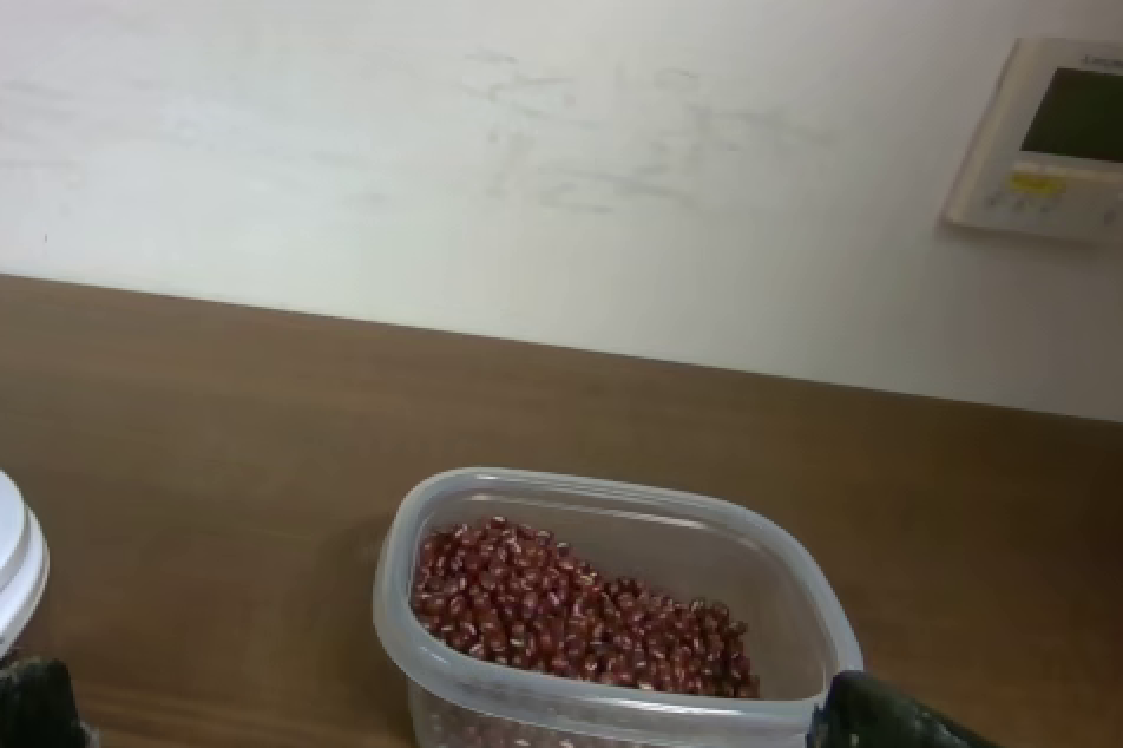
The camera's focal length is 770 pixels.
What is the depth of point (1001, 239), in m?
0.563
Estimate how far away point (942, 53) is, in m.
0.507
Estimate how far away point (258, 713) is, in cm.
28.9
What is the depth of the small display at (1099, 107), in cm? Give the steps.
Real size ≈ 5.6 cm
Edges: (1093, 160), (1104, 73)
Size in pixels = sqrt((1104 - 1093)^2 + (160 - 73)^2) = 88 px
Depth = focal length * real size / size in pixels = 770 * 5.6 / 88 = 49.0 cm
